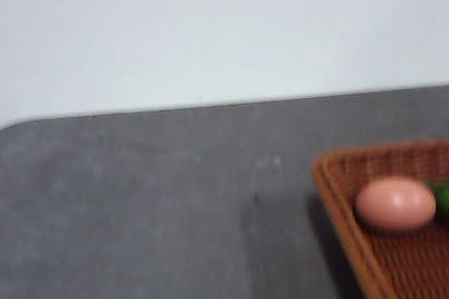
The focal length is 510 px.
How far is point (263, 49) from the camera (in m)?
0.704
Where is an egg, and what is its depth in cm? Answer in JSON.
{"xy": [394, 204], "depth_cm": 38.9}
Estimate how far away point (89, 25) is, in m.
0.671
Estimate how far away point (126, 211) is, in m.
0.496
